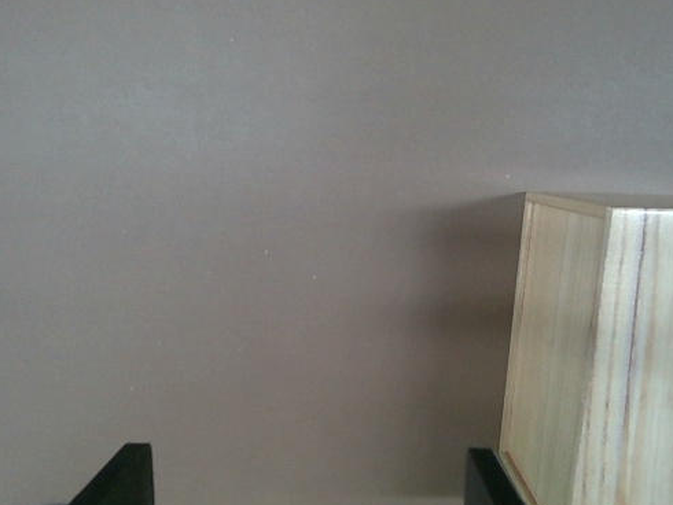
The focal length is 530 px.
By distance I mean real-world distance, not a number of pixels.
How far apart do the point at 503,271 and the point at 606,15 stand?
307mm

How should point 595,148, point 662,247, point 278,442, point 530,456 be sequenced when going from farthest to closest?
1. point 278,442
2. point 595,148
3. point 530,456
4. point 662,247

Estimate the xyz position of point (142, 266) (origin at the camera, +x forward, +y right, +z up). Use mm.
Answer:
(650, -237, -18)

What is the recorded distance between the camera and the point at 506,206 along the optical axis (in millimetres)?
633

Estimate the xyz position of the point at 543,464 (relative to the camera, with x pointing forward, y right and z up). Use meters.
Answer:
(0.543, 0.217, -0.223)

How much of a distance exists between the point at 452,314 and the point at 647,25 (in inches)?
15.53

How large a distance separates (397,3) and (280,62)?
0.474 feet

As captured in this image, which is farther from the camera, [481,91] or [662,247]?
[481,91]

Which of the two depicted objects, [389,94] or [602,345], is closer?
[602,345]

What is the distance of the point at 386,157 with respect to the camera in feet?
2.05

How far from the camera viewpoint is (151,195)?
635 mm

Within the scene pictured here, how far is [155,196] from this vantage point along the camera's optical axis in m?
0.64

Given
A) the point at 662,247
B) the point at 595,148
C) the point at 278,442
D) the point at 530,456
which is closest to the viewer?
the point at 662,247

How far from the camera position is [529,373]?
0.60 metres

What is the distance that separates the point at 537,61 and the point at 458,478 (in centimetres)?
53.0

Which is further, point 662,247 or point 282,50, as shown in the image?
point 282,50

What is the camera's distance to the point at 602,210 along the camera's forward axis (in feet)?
1.45

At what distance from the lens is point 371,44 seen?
23.83 inches

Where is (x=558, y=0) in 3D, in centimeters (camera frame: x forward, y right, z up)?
(59.6, 24.6, 27.9)

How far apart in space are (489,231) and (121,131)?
447mm

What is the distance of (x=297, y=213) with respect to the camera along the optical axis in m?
0.64

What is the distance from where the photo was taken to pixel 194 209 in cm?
63.8
